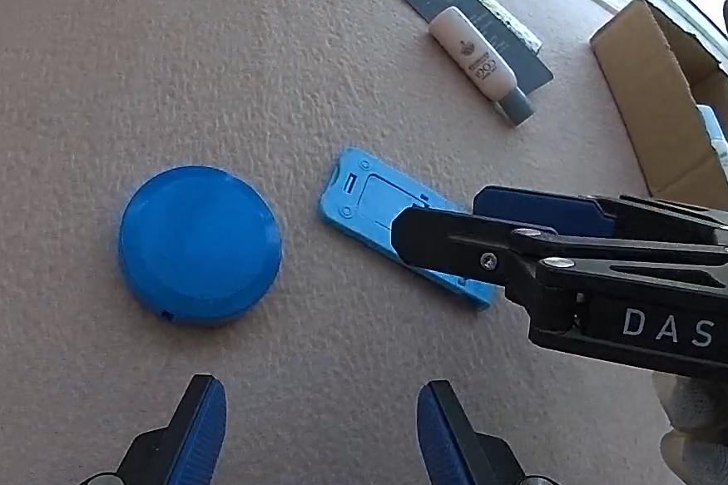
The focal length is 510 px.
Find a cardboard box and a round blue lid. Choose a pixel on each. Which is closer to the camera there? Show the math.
Cardboard box: pixel (658, 71), depth: about 28.9 cm
Round blue lid: pixel (200, 240), depth: about 14.7 cm
Comparison: 14.7 < 28.9
Closer to the camera: round blue lid
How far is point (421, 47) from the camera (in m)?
0.249
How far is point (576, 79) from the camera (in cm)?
31.6
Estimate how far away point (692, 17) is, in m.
0.644
